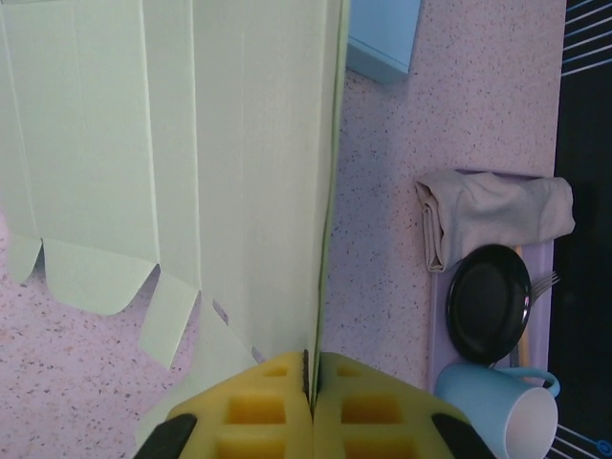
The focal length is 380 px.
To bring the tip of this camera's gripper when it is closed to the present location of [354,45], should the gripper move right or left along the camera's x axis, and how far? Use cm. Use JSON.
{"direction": "right", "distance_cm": 4.1}

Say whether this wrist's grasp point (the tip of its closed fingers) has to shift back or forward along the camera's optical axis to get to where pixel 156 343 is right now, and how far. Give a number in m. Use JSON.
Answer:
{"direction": "forward", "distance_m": 0.115}

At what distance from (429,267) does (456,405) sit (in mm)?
158

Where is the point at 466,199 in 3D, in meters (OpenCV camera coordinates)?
(0.172, -0.037, 0.403)

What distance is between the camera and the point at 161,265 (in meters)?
0.21

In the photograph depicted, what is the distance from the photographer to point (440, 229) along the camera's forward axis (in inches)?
15.71

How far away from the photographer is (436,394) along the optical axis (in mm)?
445

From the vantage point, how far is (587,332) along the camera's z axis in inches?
19.55

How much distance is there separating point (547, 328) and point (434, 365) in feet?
0.68

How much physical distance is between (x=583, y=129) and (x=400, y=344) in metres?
0.39

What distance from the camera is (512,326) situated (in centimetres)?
48.5

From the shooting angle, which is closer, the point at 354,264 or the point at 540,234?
the point at 354,264

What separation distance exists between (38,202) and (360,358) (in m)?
0.33

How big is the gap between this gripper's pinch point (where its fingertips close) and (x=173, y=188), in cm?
14.0

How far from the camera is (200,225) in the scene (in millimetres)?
191

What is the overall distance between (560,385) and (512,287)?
0.17m

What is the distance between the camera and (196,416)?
6.2 cm

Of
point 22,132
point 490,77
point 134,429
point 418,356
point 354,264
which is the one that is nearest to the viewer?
point 22,132

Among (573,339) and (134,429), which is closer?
(134,429)

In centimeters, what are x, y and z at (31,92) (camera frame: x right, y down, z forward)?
(-15.2, -7.8, 20.4)

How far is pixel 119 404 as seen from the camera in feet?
1.00

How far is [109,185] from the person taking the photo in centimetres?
21.2

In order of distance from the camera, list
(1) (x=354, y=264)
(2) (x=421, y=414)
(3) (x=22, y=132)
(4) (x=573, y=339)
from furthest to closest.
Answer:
(4) (x=573, y=339)
(1) (x=354, y=264)
(3) (x=22, y=132)
(2) (x=421, y=414)

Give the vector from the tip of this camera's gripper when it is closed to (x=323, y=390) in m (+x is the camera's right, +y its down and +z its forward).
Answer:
(0.002, -0.005, -0.023)

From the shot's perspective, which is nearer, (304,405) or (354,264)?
(304,405)

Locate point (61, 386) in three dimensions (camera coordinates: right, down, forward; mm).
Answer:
(-190, 119, 286)

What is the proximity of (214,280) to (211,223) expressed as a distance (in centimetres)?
2.8
